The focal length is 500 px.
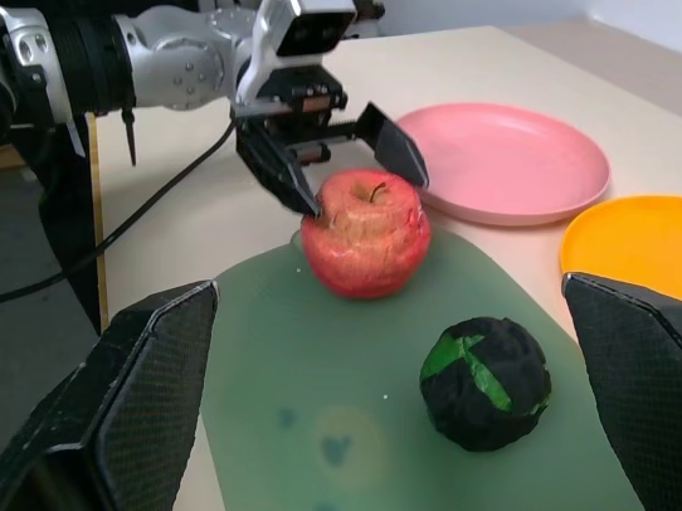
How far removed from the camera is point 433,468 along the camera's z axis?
0.236 metres

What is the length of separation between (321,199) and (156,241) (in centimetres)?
14.6

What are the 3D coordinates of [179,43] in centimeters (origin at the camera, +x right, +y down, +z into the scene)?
(-10.3, -13.6, 31.8)

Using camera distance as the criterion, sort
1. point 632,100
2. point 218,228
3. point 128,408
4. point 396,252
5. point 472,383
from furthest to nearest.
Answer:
1. point 632,100
2. point 218,228
3. point 396,252
4. point 472,383
5. point 128,408

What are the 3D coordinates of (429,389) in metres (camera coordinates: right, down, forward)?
(0.041, 0.062, 0.226)

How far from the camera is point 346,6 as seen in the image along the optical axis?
0.273 m

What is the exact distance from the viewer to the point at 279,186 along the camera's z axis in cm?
29.4

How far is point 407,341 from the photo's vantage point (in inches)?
11.56

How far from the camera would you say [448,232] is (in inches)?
14.65

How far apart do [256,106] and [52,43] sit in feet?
0.398

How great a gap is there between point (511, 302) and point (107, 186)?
336 mm

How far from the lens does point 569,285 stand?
0.098 m

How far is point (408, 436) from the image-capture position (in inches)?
9.79

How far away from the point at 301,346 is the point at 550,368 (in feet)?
0.469

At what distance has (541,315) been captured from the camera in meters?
0.308

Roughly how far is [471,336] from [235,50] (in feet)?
0.778

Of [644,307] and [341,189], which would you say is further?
[341,189]

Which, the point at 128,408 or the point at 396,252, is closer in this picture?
the point at 128,408

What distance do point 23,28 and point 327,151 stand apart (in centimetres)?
19.3

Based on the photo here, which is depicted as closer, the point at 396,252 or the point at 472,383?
the point at 472,383

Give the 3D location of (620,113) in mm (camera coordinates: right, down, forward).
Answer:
(304, -154, 534)

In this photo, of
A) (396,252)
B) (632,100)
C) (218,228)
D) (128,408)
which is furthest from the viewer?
(632,100)

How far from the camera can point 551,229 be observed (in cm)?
37.6
